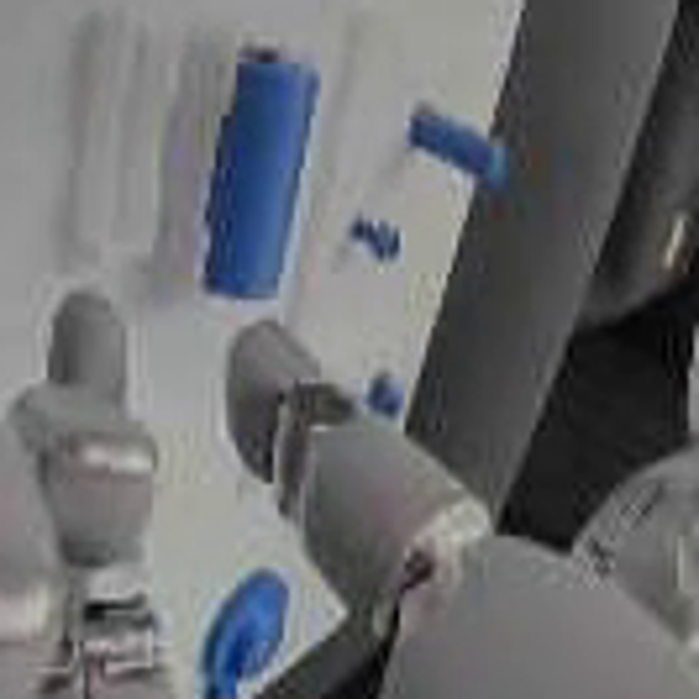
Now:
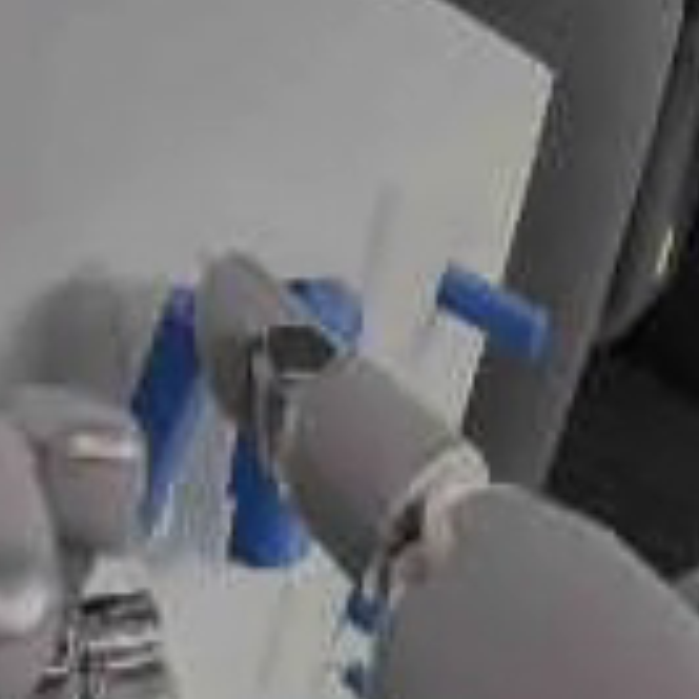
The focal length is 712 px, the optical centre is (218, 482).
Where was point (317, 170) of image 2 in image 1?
out of view
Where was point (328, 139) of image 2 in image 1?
out of view
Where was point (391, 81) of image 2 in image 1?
out of view
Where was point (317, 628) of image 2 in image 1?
hidden
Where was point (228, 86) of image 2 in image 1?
out of view
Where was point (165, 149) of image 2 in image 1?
out of view
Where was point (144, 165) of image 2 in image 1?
out of view
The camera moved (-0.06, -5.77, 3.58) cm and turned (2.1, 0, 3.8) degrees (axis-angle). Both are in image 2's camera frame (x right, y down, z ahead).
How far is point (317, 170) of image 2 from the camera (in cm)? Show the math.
In image 1: out of view, so can't triangulate
Depth ≈ 19.0 cm
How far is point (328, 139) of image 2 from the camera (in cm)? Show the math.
In image 1: out of view, so can't triangulate
Depth ≈ 18.8 cm
